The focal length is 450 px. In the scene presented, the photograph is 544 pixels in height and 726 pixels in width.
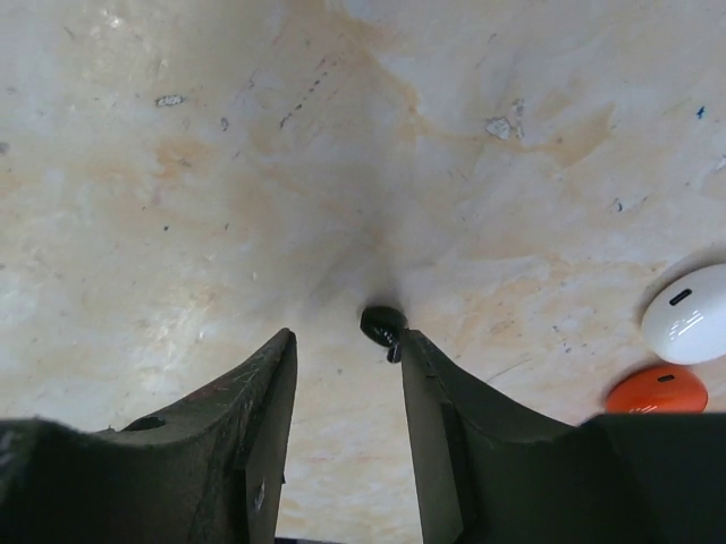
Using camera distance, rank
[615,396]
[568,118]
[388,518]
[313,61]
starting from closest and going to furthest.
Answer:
[313,61] < [568,118] < [615,396] < [388,518]

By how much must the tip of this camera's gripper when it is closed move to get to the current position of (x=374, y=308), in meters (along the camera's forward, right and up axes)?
(0.012, 0.008, 0.008)

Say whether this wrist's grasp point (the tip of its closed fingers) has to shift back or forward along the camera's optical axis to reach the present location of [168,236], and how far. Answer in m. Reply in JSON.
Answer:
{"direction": "back", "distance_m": 0.022}

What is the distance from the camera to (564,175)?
13.7 cm

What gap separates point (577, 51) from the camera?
113mm

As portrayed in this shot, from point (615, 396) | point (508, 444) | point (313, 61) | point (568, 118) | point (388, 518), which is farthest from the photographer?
point (388, 518)

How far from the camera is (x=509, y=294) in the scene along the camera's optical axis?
0.557 feet

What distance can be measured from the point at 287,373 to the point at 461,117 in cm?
8.4

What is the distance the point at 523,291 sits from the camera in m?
0.170

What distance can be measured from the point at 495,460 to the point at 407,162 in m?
0.091

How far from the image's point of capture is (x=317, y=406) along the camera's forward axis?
7.70 inches

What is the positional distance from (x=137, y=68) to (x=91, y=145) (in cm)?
2.3

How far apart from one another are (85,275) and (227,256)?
1.64 inches

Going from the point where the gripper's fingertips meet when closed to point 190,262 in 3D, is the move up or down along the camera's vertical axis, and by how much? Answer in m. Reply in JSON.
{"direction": "up", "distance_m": 0.024}

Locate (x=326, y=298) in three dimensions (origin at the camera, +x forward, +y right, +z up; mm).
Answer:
(154, -13, -8)

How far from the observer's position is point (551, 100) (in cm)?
12.0

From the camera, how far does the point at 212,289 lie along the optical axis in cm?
14.3

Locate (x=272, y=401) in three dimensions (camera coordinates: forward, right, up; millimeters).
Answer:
(99, -20, -28)

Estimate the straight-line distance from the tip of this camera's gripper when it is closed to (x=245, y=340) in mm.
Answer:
41

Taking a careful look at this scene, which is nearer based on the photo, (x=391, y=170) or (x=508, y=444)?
(x=508, y=444)

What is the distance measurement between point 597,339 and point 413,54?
156 millimetres

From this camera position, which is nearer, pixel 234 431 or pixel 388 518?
pixel 234 431

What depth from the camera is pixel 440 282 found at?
0.159 m

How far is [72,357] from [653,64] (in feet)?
0.658

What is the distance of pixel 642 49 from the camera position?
0.115m

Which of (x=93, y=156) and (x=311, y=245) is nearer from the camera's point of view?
(x=93, y=156)

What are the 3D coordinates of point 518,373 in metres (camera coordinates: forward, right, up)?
(0.207, 0.073, -0.046)
